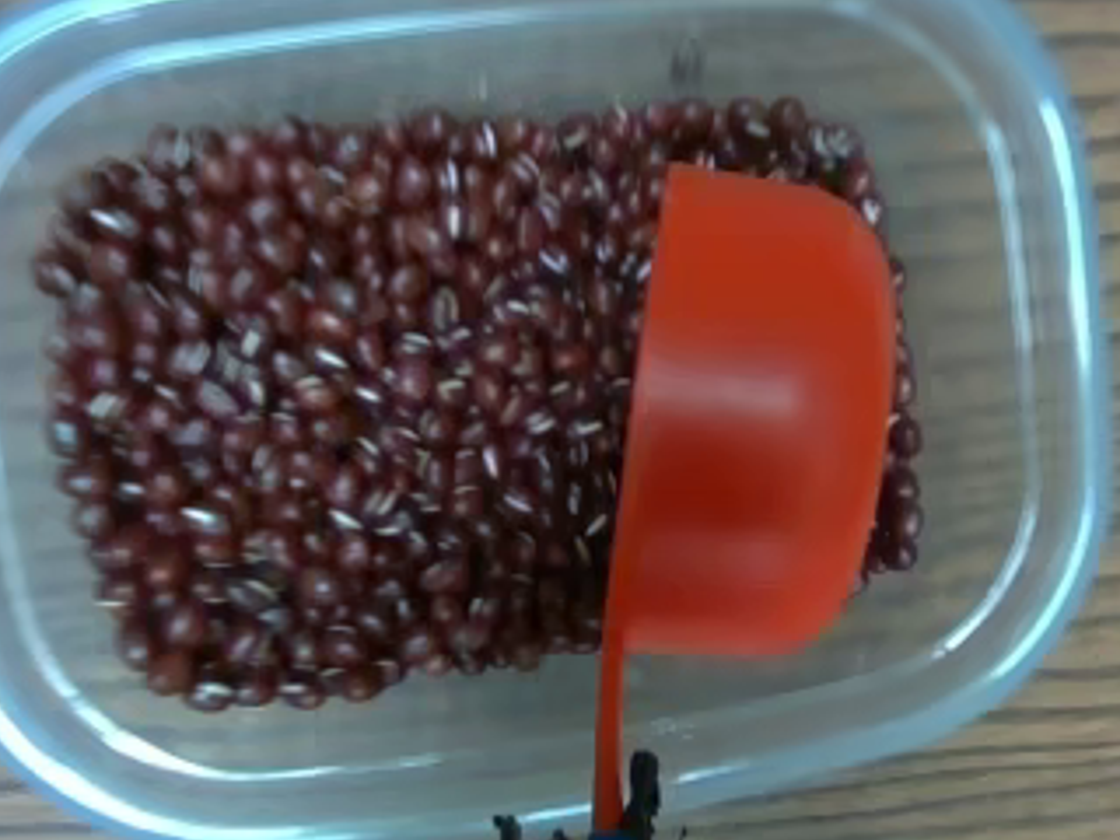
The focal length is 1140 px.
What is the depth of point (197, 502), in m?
0.171
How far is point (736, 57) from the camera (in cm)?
22.1
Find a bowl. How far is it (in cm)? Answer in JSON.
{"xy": [491, 8], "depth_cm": 21.4}
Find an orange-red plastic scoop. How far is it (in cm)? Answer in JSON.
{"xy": [764, 355], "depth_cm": 14.0}
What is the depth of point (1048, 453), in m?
0.236
